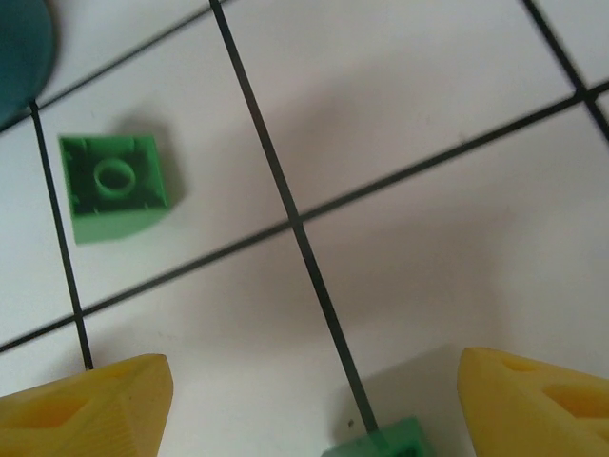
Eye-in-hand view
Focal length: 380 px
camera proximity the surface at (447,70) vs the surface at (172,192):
the surface at (447,70)
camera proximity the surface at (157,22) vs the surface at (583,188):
the surface at (583,188)
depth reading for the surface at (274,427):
126 mm
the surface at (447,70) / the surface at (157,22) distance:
125 mm
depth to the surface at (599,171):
111 mm
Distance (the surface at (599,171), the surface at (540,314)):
46 mm
